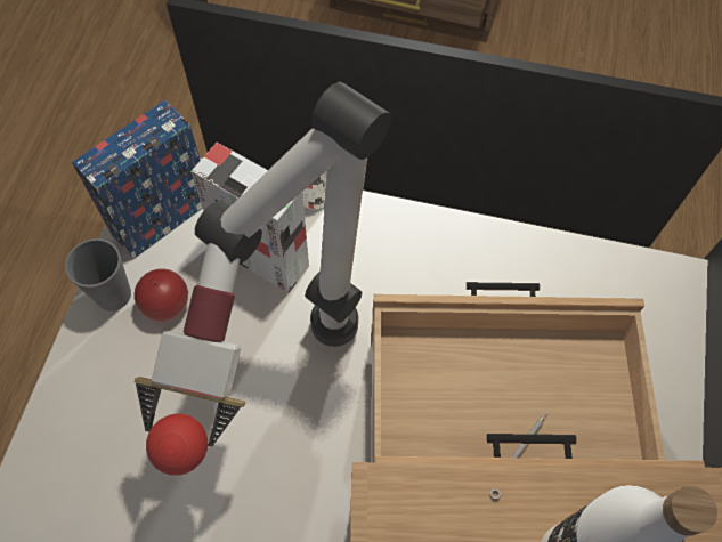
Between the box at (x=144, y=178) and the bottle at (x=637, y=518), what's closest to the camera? The bottle.
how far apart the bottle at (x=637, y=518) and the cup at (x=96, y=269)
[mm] 886mm.
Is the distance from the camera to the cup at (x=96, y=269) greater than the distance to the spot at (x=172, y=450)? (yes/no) Yes.
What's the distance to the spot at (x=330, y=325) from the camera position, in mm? 1144mm.
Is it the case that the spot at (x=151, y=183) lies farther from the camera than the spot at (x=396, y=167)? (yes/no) No.
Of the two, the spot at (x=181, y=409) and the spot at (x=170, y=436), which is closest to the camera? The spot at (x=170, y=436).
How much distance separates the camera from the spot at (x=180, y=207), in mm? 1236mm.
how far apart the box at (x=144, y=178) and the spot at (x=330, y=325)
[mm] 345mm.
